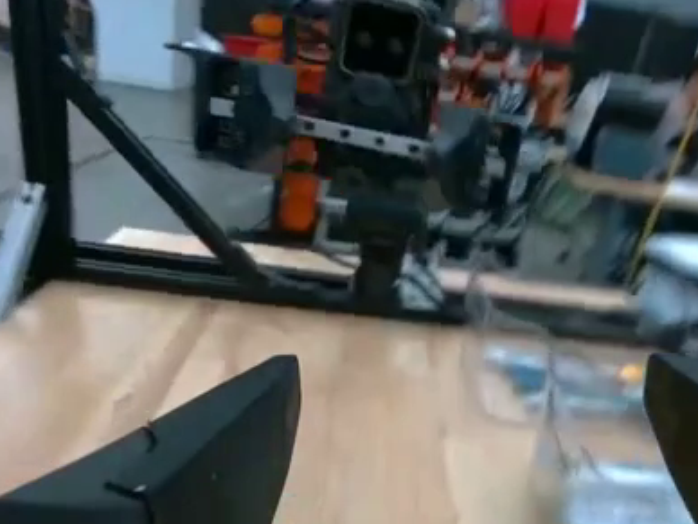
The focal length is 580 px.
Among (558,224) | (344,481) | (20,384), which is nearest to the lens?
(344,481)

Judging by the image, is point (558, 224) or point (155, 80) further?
point (155, 80)

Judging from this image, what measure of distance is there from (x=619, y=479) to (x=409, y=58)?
305 millimetres

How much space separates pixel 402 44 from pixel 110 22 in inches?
229.57

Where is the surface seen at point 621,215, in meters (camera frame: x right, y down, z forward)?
(1.194, -0.205, 2.428)

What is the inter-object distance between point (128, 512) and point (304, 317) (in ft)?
1.987

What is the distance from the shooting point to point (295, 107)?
1.104 feet

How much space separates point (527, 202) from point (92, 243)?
6.108 ft

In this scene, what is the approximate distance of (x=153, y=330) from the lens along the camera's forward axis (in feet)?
1.978

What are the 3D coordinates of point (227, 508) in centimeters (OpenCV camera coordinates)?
(-1.6, 3.2, 7.8)

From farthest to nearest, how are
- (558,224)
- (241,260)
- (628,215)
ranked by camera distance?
(558,224) → (628,215) → (241,260)

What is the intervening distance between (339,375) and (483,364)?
156 millimetres

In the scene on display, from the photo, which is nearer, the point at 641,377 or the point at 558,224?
the point at 641,377

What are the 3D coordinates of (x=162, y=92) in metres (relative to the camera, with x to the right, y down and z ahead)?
(-1.686, -1.549, 5.587)

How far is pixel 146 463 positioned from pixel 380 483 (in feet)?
1.286

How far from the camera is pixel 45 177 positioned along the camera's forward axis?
63.1 cm

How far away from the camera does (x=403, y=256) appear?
67.2cm

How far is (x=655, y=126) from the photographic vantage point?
6.652 ft

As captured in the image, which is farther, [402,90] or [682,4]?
[682,4]

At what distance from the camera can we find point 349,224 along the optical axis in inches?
25.67

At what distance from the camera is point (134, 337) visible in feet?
1.918

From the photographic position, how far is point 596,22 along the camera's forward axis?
386.2 centimetres

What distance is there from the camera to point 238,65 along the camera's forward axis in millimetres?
328
